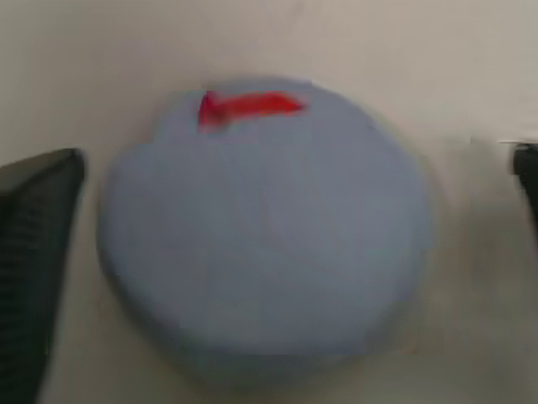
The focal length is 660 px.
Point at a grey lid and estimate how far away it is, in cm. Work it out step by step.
Pixel: (263, 225)
Edges: (155, 124), (380, 342)
Apparent span = √((380 − 155)² + (342 − 124)²) = 313 px
Physical span ≈ 4.6 cm
Depth = focal length × physical span / apparent span = 660 × 4.6 / 313 = 9.7 cm
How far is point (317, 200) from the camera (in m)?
0.092
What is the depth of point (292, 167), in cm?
9.6
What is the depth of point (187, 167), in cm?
9.7
